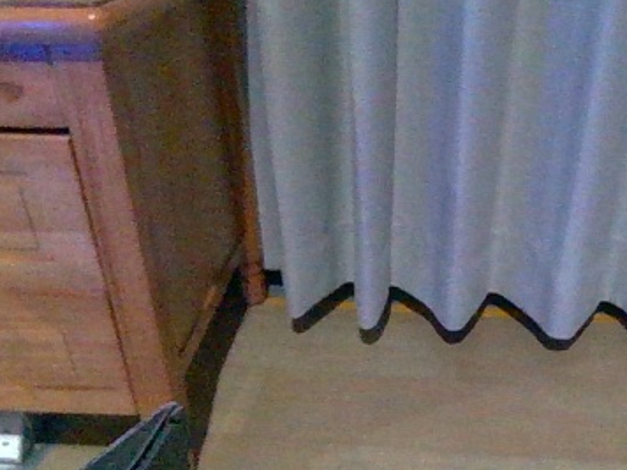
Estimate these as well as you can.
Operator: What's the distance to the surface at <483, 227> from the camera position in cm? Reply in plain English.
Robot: 88.0 cm, roughly.
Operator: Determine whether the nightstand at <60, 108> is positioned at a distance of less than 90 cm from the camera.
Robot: Yes.
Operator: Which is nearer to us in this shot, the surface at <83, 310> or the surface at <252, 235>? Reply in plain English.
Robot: Going with the surface at <83, 310>.
